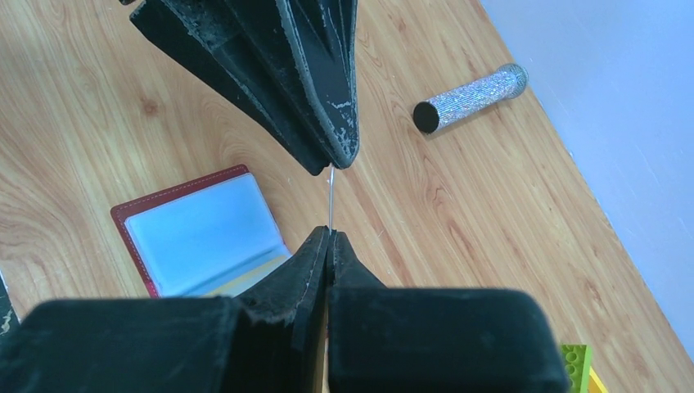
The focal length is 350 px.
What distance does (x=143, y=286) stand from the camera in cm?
23.4

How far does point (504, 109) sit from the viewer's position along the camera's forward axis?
0.539 meters

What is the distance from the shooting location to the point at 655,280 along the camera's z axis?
1.837 ft

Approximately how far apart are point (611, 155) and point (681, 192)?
99 mm

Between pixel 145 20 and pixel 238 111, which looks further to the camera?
pixel 238 111

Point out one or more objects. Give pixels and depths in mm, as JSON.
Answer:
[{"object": "thin dark credit card", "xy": [330, 197], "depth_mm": 322}]

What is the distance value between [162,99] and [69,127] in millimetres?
67

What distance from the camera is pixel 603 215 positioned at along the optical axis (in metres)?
0.580

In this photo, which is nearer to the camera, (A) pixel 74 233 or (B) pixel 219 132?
(A) pixel 74 233

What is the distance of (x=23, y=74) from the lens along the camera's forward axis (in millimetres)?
243

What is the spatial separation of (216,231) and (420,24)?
0.422 m

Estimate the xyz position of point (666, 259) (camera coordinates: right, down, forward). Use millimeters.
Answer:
(502, 100, 540)

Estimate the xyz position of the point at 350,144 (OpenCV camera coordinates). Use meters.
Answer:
(0.003, -0.018, 0.126)

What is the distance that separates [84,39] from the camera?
10.63 inches

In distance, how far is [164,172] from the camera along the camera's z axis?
26.6cm

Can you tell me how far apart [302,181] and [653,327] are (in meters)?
0.599

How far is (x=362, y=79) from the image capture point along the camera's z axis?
0.408 m
